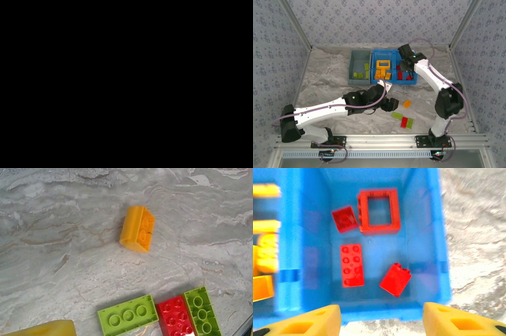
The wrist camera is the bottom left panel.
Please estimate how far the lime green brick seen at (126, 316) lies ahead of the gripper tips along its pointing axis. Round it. 15 cm
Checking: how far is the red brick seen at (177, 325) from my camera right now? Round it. 29 cm
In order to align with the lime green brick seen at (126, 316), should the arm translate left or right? left
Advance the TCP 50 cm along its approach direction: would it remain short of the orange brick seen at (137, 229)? no
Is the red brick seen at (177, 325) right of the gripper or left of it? right
